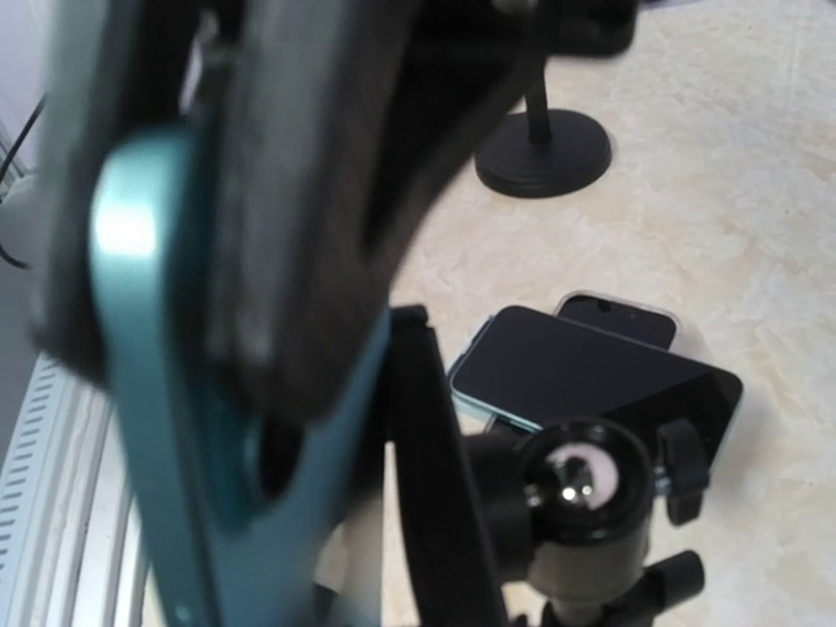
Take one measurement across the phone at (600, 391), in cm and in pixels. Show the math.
Actual size ≈ 14.4 cm
Edge pixels: (469, 351), (725, 430)
Size in pixels = √((725 − 469)² + (430 − 351)²) = 268 px
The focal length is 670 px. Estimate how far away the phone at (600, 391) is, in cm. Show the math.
Depth = focal length × actual size ÷ size in pixels = 670 × 14.4 ÷ 268 = 36.0 cm
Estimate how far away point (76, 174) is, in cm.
4.8
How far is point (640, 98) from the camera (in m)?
0.575
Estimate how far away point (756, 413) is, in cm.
33.9
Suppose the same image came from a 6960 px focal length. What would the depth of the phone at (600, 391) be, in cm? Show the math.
Depth = focal length × actual size ÷ size in pixels = 6960 × 14.4 ÷ 268 = 374.0 cm
